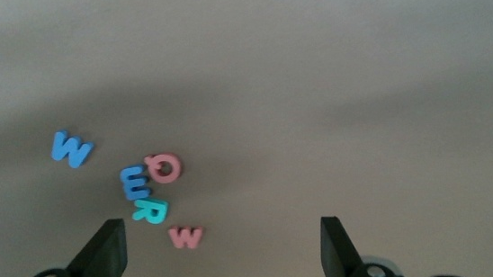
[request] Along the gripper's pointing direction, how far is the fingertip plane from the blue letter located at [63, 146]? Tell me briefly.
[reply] About 7.7 in along the axis.
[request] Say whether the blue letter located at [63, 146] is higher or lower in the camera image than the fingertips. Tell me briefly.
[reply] In the camera image, the blue letter located at [63, 146] appears higher than the fingertips.
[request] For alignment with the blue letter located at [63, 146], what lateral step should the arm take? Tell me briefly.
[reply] About 7.0 in to the left, I think.
